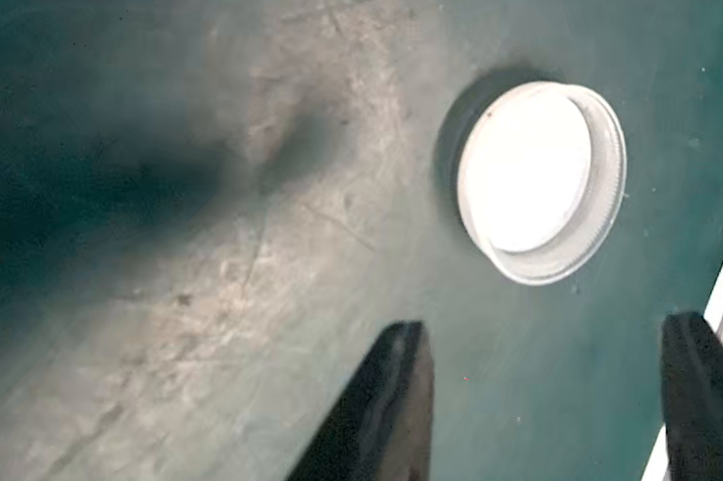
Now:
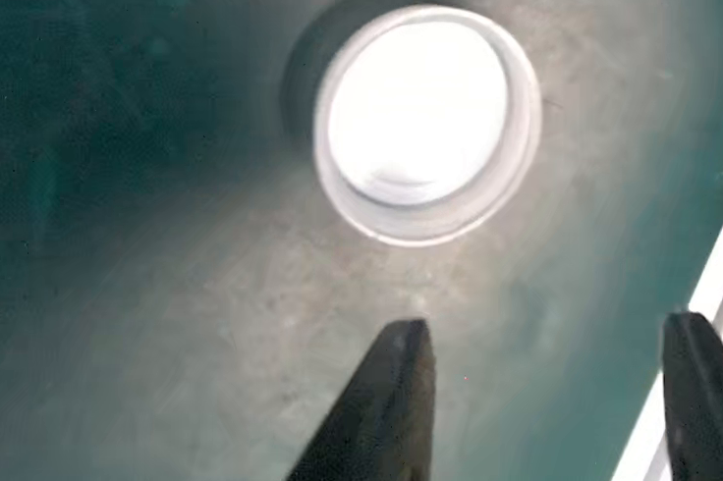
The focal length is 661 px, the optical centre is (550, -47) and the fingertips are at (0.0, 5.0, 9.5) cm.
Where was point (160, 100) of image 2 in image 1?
[354, 153]
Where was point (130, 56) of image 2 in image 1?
[336, 114]
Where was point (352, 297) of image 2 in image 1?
[484, 328]
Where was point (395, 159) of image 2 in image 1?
[514, 209]
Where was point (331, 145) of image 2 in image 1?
[469, 195]
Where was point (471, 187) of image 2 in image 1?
[565, 233]
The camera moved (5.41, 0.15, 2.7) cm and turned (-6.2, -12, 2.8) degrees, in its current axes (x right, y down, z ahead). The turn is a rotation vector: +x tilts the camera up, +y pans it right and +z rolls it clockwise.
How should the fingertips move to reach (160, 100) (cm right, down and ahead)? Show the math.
Same point in image 1: (354, 153)
Lens distortion: small
Corrected for the turn = (354, 153) rotated by (6.2, 12, -2.8) degrees = (509, 77)
Shift in x = 509 - 160 = 349 px
Pixels from centre = 509 - 550 = -41 px
Depth = (focal length * move right - pixels from centre * move ahead) / shift = (661 * 5.41 - (-41) * 2.7) / 349 = (3576.01 - (-110.7)) / 349 = 3686.71 / 349 = 10.6 cm
Right of the camera ≈ -6.2 cm
Down from the camera ≈ 2.2 cm
From the fingertips = (right, down, depth) - fingertips = (-6.2, 2.2, 10.6) - (0.0, 5.0, 9.5) = (-6.2, -2.8, 1.1) cm
Would the fingertips close on that exact spot? no
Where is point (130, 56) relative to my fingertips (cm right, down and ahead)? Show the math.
Same point in image 1: (336, 114)
Lens distortion: small
Corrected for the turn = (336, 114) rotated by (6.2, 12, -2.8) degrees = (490, 41)
Shift in x = 490 - 130 = 360 px
Pixels from centre = 490 - 550 = -60 px
Depth = (focal length * move right - pixels from centre * move ahead) / shift = (661 * 5.41 - (-60) * 2.7) / 360 = (3576.01 - (-162)) / 360 = 3738.01 / 360 = 10.4 cm
Right of the camera = (x - centre x) * depth / focal length = (130 - 550) * 10.4 / 661 = -6.6 cm
Down from the camera = (y - centre y) * depth / focal length = (56 - (-47)) * 10.4 / 661 = 1.6 cm
From the fingertips = (right, down, depth) - fingertips = (-6.6, 1.6, 10.4) - (0.0, 5.0, 9.5) = (-6.6, -3.4, 0.9) cm
Would the fingertips close on that exact spot? no
